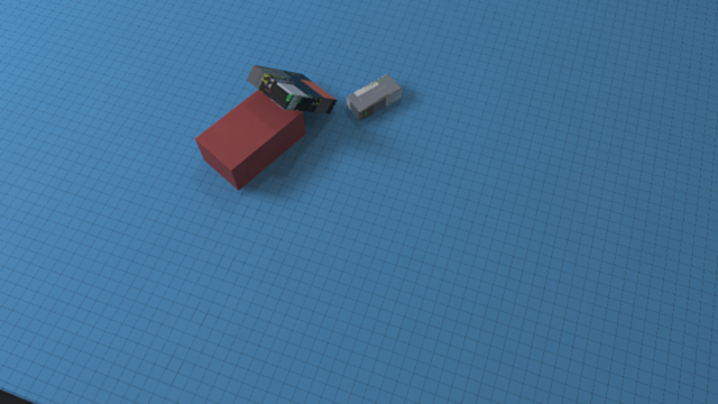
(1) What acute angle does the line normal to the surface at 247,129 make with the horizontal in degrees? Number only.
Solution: 90
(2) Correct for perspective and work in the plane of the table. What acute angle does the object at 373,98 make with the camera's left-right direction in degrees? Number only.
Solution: 35
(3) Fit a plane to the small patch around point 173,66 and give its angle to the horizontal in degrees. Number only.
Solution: 0
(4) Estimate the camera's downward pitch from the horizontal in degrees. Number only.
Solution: 61
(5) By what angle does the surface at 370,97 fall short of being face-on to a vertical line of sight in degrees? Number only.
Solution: 1
